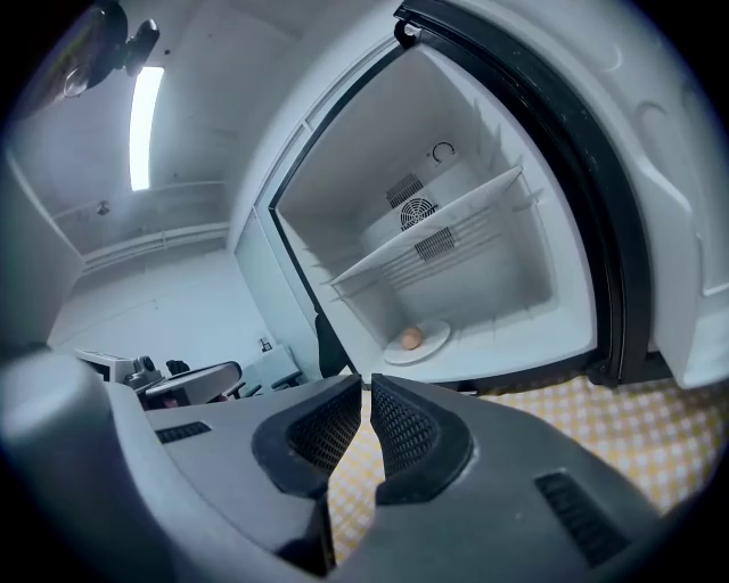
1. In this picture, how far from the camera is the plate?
around 33.4 centimetres
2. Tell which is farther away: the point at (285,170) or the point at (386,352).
the point at (285,170)
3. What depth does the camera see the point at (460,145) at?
around 25.8 centimetres
